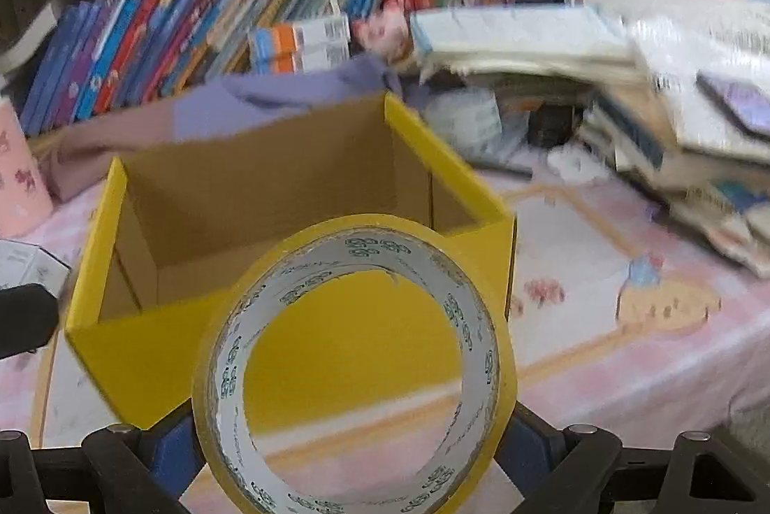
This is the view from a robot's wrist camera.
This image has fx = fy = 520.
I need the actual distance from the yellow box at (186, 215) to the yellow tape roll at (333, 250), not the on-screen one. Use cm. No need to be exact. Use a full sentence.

The yellow box at (186, 215) and the yellow tape roll at (333, 250) sit about 34 cm from each other.

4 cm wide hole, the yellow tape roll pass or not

No.

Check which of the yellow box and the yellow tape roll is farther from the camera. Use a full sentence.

When the yellow box and the yellow tape roll are compared by camera distance, the farther is the yellow box.

